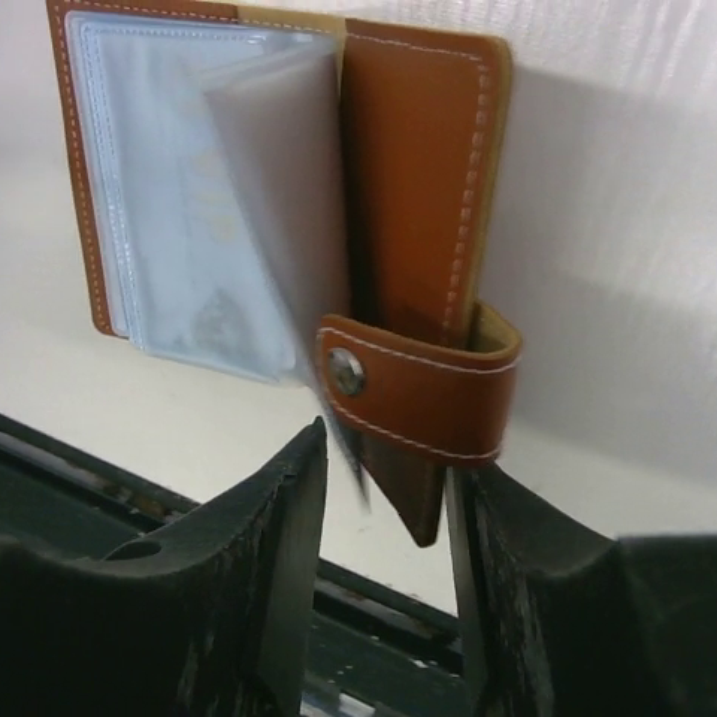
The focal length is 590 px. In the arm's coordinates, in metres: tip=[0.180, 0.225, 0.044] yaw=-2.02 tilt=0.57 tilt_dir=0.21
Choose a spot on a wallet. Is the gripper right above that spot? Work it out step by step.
Wallet: pixel (283, 171)
Where the gripper would land: (427, 384)
Gap right in the image ≈ -0.008 m
Gap up in the image ≈ 0.067 m
Image right, in the arm's axes = (cos(yaw), sin(yaw)) = (cos(-2.02), sin(-2.02)) = (-0.434, -0.901)
Image up, in the arm's axes = (-sin(yaw), cos(yaw)) = (0.901, -0.434)
Move = gap right × image right + gap up × image up = -0.008 × (-0.434, -0.901) + 0.067 × (0.901, -0.434) = (0.064, -0.022) m
Goal = tip + move = (0.180, 0.225) + (0.064, -0.022) = (0.244, 0.203) m
Distance to move = √(0.064² + (-0.022)²) = 0.068 m
Lined up (within 0.02 m)? 0.068 ≥ 0.02, so no
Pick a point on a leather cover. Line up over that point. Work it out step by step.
Leather cover: pixel (423, 90)
Where the gripper would land: (427, 384)
Gap right in the image ≈ 0.014 m
Gap up in the image ≈ 0.080 m
Image right, in the arm's axes = (cos(yaw), sin(yaw)) = (cos(-2.02), sin(-2.02)) = (-0.434, -0.901)
Image up, in the arm's axes = (-sin(yaw), cos(yaw)) = (0.901, -0.434)
Move = gap right × image right + gap up × image up = 0.014 × (-0.434, -0.901) + 0.080 × (0.901, -0.434) = (0.066, -0.047) m
Goal = tip + move = (0.180, 0.225) + (0.066, -0.047) = (0.246, 0.178) m
Distance to move = √(0.066² + (-0.047)²) = 0.081 m
Lined up to begin with (within 0.02 m)? 0.081 ≥ 0.02, so no
